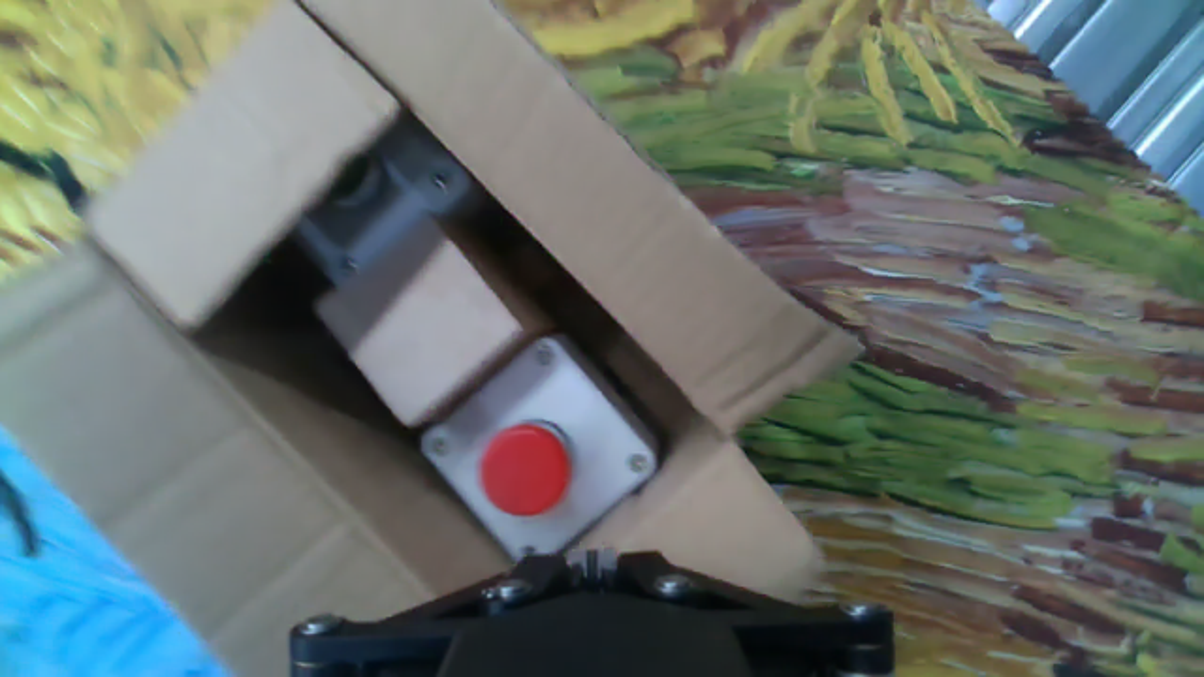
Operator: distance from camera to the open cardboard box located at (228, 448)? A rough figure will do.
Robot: The camera is 11 in from the open cardboard box located at (228, 448).
